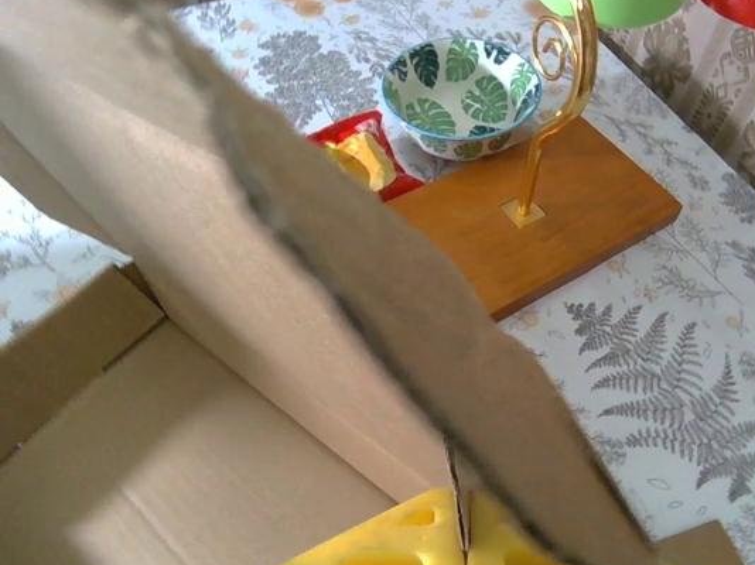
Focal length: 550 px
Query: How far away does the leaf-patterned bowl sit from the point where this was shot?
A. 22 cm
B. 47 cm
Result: B.
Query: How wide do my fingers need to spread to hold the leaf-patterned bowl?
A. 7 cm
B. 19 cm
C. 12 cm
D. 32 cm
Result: C.
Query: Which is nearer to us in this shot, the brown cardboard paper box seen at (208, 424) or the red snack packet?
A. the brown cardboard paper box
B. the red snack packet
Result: A.
